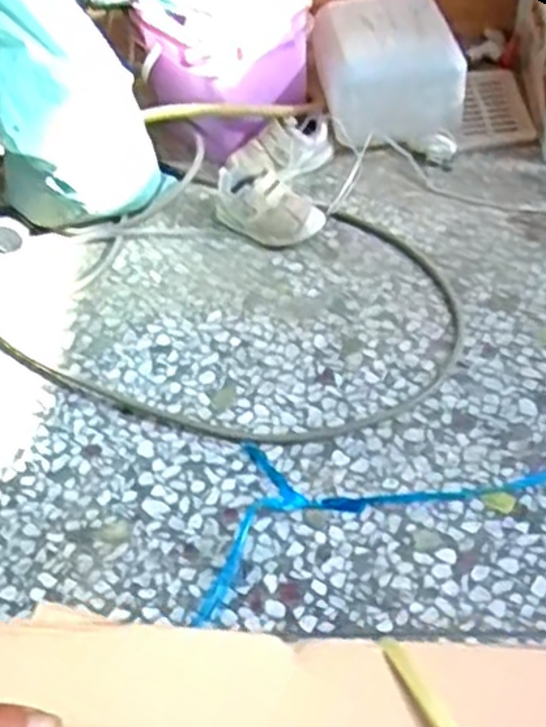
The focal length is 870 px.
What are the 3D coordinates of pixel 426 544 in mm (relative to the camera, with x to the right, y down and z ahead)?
(148, 175, 833)

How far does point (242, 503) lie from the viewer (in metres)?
0.880

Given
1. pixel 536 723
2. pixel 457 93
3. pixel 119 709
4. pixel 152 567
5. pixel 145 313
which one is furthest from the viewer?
pixel 457 93

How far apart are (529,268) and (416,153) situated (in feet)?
0.827

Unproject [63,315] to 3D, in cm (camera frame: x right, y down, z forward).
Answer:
(-25.6, -5.8, 107.3)

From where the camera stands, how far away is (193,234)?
1.170 meters

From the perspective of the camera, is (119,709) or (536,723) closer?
(119,709)

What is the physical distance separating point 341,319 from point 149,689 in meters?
0.633

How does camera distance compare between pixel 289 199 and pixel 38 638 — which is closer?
pixel 38 638

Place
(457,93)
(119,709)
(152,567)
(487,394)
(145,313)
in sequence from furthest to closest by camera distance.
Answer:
(457,93)
(145,313)
(487,394)
(152,567)
(119,709)

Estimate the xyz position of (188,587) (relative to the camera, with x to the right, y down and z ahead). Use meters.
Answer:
(-0.081, 0.215, 0.822)

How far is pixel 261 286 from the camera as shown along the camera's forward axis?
1.087 m

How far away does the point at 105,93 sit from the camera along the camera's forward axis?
1147 mm

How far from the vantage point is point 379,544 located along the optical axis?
2.749 feet

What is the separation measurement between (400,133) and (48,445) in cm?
63.6

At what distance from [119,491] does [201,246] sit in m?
0.381

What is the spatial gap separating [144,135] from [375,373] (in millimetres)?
470

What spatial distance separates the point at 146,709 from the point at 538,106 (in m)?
1.078

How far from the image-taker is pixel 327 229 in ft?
3.753

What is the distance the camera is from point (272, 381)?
98.5 cm

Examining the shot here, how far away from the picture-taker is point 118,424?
963mm

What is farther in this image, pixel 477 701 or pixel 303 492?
pixel 303 492

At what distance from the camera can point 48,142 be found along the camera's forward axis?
109.9 centimetres
